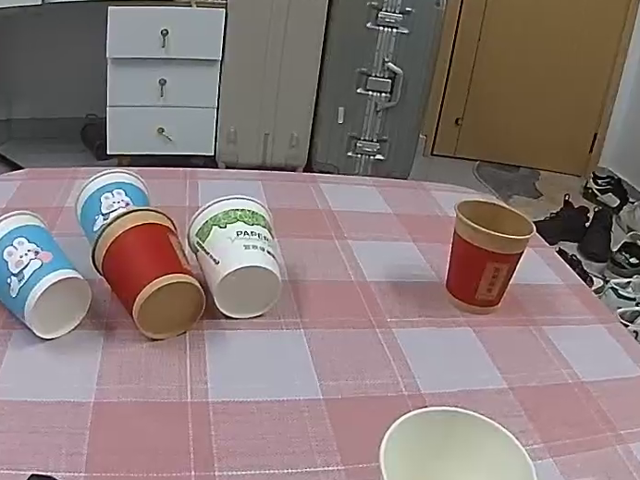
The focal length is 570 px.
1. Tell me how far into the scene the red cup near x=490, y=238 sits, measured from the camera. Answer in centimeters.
Somewhere near 45.5 centimeters.
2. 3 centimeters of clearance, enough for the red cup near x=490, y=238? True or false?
False
